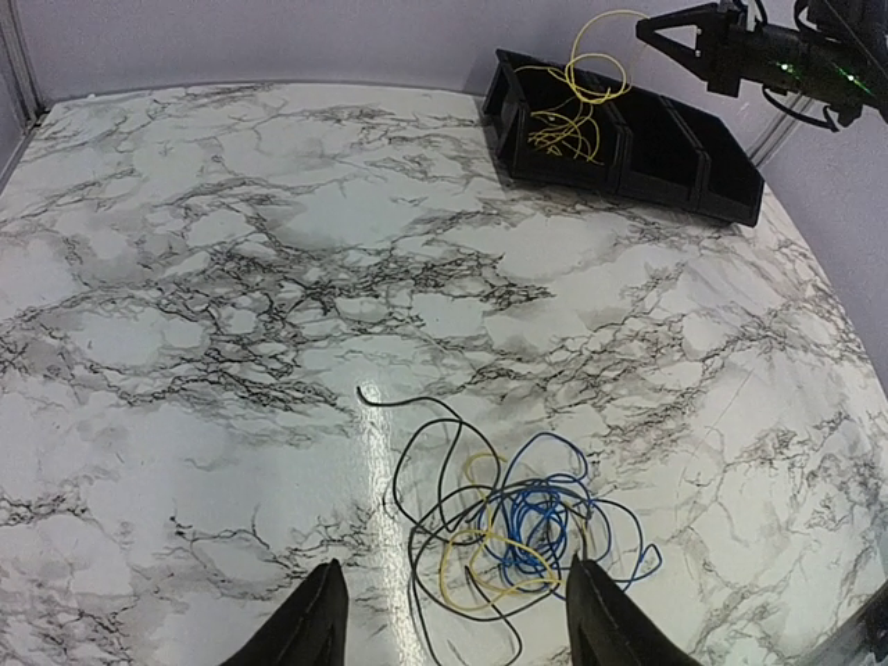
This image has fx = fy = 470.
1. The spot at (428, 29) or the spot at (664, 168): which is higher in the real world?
The spot at (428, 29)
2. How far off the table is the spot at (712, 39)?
Approximately 224 mm
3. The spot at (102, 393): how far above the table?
Approximately 0 mm
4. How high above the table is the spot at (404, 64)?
Approximately 17 mm
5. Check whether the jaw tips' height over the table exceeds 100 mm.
Yep
